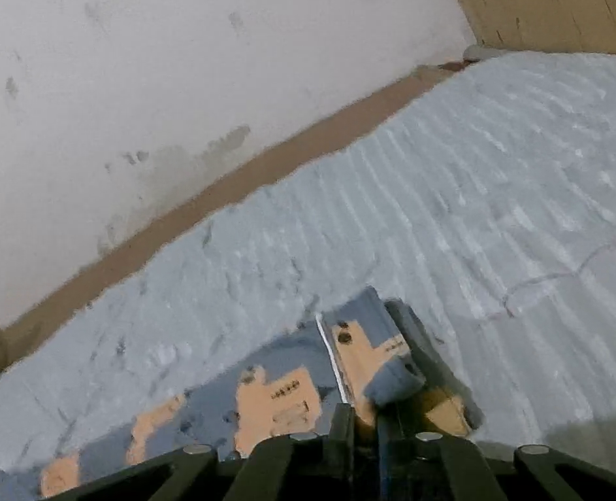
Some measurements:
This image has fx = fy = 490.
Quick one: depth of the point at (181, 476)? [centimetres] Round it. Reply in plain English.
The point at (181, 476) sits 8 centimetres from the camera.
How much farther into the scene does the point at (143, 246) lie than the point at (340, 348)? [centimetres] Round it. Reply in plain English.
Compared with the point at (340, 348), the point at (143, 246) is farther from the lens by 105 centimetres.
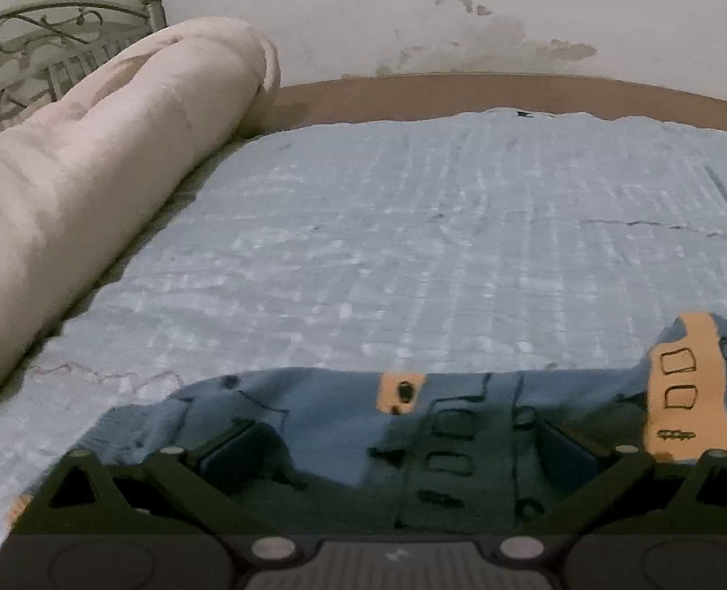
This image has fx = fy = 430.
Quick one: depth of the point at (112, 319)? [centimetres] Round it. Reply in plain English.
The point at (112, 319) sits 29 centimetres from the camera.
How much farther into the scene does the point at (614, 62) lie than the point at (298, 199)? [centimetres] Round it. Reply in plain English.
Compared with the point at (298, 199), the point at (614, 62) is farther from the lens by 59 centimetres.
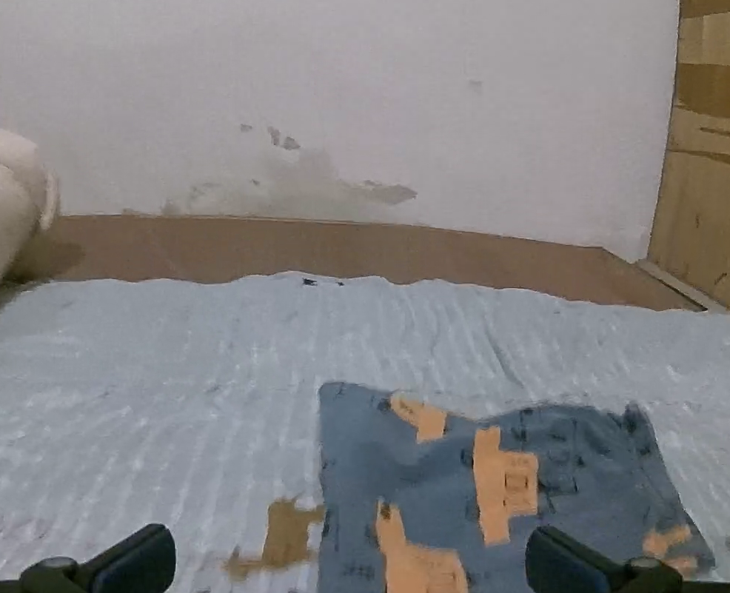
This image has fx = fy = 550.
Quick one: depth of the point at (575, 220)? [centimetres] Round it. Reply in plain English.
The point at (575, 220) sits 152 centimetres from the camera.
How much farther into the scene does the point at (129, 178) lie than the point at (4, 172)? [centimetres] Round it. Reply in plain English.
Compared with the point at (4, 172), the point at (129, 178) is farther from the lens by 74 centimetres.
